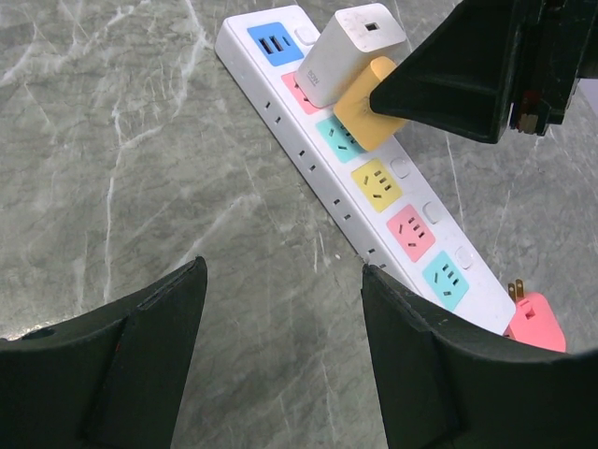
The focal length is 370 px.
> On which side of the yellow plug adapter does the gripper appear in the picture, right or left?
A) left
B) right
A)
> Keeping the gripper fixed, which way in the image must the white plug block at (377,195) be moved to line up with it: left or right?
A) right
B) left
B)
